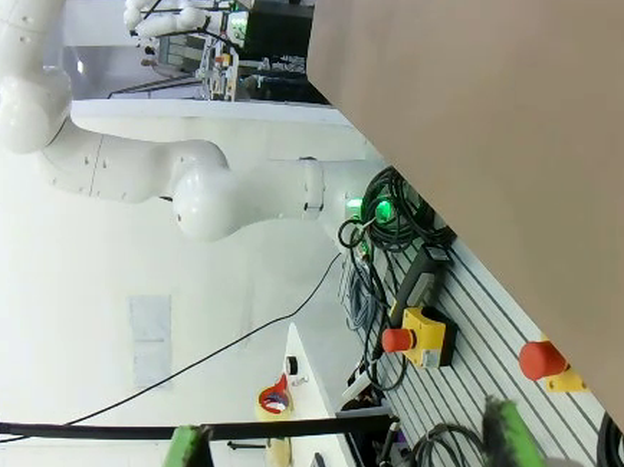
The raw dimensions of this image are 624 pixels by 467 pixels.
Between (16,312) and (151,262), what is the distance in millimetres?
436

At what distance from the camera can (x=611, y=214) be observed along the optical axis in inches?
14.78

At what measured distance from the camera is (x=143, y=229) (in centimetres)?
124.0

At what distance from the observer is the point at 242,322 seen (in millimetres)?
1421

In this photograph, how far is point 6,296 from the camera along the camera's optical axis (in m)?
1.256

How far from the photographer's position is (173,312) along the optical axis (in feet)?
4.490

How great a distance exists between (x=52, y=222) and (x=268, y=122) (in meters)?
0.581

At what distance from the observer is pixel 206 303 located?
54.08 inches

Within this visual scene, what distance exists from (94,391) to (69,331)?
238mm

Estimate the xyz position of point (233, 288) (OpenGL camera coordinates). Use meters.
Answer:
(-0.208, -0.142, -1.366)

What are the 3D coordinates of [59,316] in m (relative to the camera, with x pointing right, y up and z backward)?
(-0.697, -0.213, -1.313)

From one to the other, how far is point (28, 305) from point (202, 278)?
0.502 metres

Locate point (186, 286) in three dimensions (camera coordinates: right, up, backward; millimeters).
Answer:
(-330, -134, -1337)

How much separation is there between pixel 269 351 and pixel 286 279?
25.7 cm

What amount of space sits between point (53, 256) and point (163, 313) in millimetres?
334

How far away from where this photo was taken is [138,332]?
138.1cm

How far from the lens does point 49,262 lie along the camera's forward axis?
1.235 meters

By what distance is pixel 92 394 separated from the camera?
4.774ft
